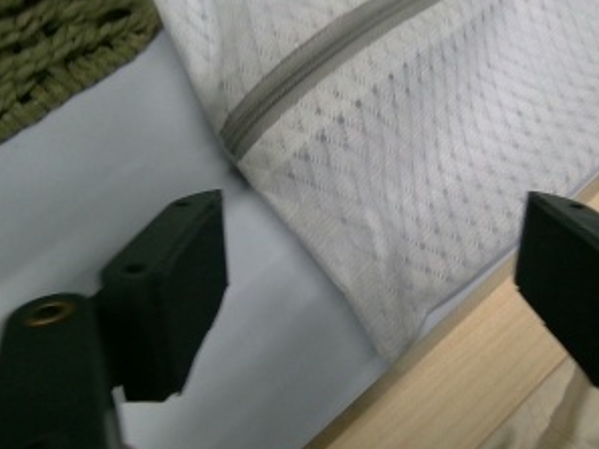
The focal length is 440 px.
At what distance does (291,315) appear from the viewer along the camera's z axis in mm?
131

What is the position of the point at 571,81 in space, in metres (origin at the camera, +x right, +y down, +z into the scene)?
(0.098, -0.052, 0.148)

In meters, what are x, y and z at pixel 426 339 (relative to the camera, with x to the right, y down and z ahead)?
(0.040, 0.036, 0.135)

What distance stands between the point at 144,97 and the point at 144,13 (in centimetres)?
2.4

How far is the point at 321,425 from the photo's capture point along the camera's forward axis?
126mm

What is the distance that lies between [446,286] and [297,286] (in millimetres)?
47

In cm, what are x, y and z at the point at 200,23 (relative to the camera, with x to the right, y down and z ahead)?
(-3.2, -6.6, 14.5)

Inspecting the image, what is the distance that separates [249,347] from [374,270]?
0.142 feet

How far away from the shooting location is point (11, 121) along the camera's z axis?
13.0cm

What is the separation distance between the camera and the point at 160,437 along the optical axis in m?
0.12

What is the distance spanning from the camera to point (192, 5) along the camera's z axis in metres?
0.15

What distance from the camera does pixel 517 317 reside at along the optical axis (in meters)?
0.15

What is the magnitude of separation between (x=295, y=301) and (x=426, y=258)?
0.04 metres

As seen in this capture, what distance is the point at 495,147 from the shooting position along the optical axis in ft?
0.47

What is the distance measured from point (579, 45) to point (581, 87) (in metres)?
0.02

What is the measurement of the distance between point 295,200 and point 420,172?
42 millimetres

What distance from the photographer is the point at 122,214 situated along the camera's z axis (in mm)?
134

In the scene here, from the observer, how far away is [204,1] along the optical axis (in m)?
0.15
